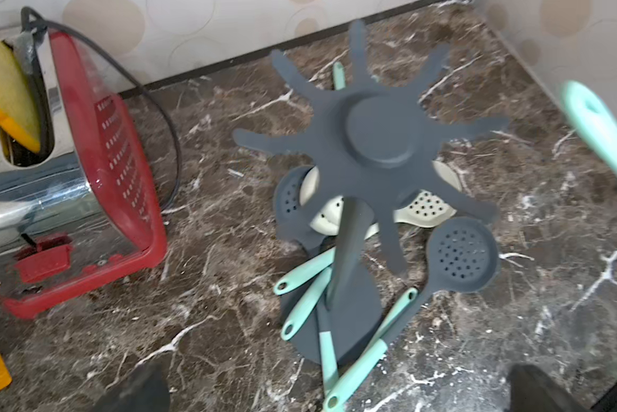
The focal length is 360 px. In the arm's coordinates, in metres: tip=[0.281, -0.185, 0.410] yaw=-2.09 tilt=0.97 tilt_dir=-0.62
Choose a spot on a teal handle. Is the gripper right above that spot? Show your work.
Teal handle: pixel (588, 112)
Where the gripper would land: (289, 381)
Offset right in the image ≈ 0.109 m
Offset up in the image ≈ 0.094 m
Image right, in the arm's axes = (cos(yaw), sin(yaw)) = (cos(-2.09), sin(-2.09)) = (-0.496, -0.868)
Image up, in the arm's axes = (-sin(yaw), cos(yaw)) = (0.868, -0.496)
Move = offset right · image right + offset up · image up = 0.109 · (-0.496, -0.868) + 0.094 · (0.868, -0.496) = (0.028, -0.141) m
New position = tip + move = (0.281, -0.185) + (0.028, -0.141) = (0.309, -0.326) m
Length of the move = √(0.028² + (-0.141)²) = 0.144 m
Lined up (within 0.02 m)? 0.144 ≥ 0.02, so no
